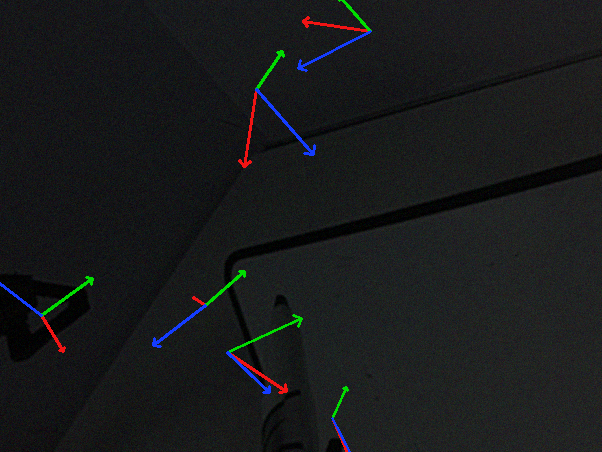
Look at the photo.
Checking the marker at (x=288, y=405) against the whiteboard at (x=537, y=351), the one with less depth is the marker.
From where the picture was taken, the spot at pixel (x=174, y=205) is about 39.3 inches away.
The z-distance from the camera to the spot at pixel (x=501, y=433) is 10.8 inches.
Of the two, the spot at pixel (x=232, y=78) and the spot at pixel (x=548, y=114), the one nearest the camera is the spot at pixel (x=548, y=114).
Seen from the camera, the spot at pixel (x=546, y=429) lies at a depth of 10.1 inches.
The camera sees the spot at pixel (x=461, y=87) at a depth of 29.4 inches.
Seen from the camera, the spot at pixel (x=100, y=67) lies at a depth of 36.2 inches.
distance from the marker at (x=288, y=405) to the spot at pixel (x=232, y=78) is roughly 38.5 inches
